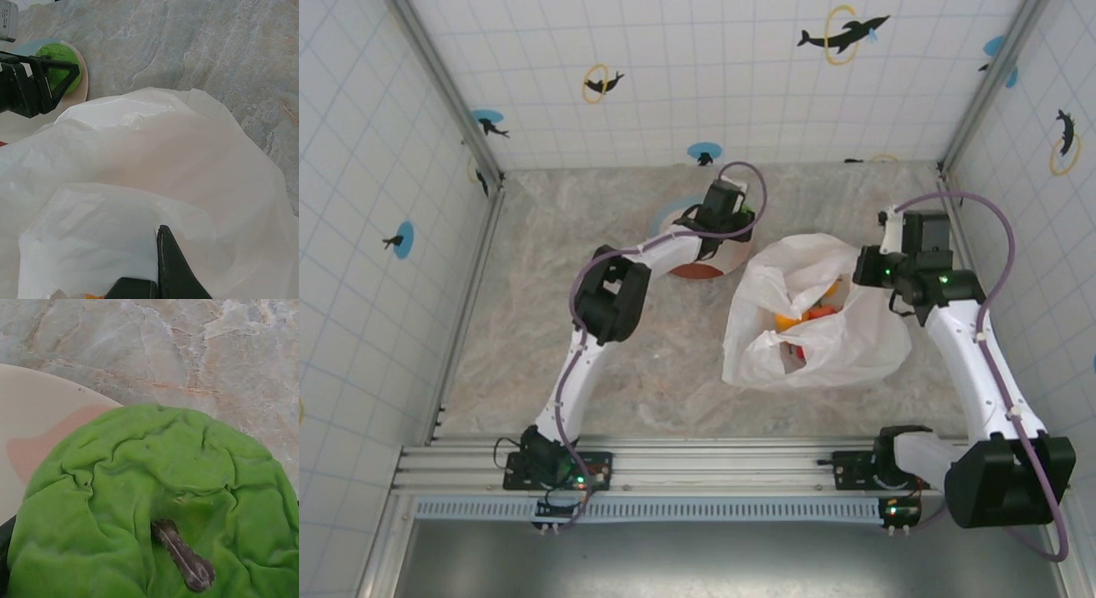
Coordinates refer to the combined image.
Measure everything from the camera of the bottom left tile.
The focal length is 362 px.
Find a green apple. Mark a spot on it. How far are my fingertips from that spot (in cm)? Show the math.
Where the fingertips would meet: at (168, 522), depth ≈ 9.6 cm
Green apple: at (164, 515), depth ≈ 7.3 cm
Ahead = object depth − fingertip depth = 7.3 − 9.6 = -2.3 cm
Right of the fingertips ≈ -0.1 cm
Down from the fingertips ≈ -0.9 cm
Total distance = √(ahead² + right² + down²) = √((-2.3)² + (-0.1)² + (-0.9)²) = 2.5 cm
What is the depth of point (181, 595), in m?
0.065
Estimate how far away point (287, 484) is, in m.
0.081
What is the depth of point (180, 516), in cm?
7.3
